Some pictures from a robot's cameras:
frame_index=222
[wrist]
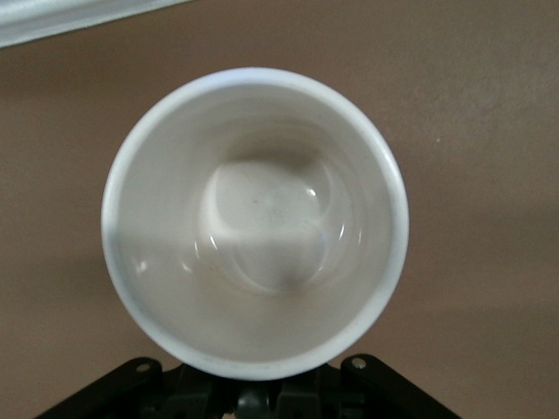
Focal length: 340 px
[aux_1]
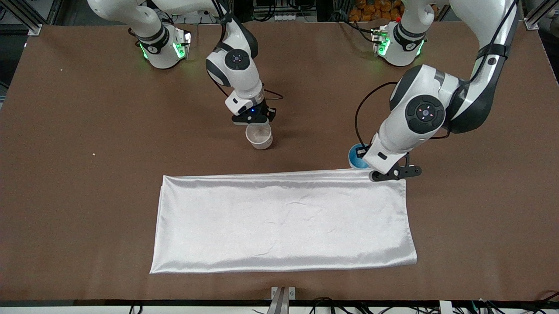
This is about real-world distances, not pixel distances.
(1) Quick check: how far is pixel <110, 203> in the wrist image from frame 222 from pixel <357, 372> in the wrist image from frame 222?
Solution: About 9.3 cm.
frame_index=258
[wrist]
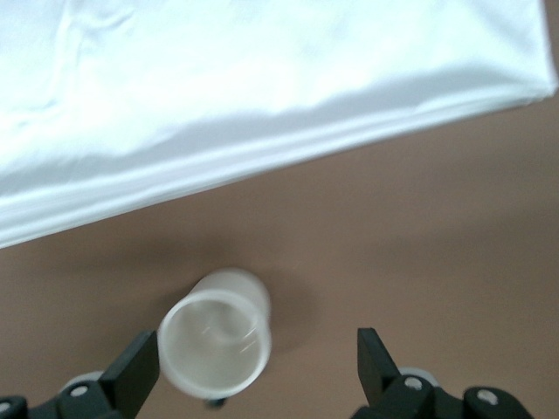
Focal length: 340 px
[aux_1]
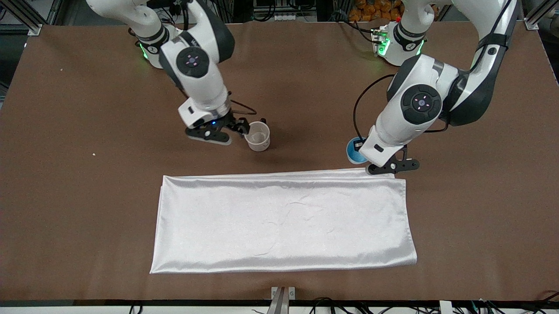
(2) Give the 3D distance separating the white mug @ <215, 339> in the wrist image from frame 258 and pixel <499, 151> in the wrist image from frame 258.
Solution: ~35.2 cm
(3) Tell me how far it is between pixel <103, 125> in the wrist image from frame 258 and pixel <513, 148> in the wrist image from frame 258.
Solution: roughly 42.1 cm
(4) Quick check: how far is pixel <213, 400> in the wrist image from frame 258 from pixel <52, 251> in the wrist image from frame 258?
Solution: Close to 24.2 cm.
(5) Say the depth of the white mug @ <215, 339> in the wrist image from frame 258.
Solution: Roughly 35.3 cm from the viewpoint.
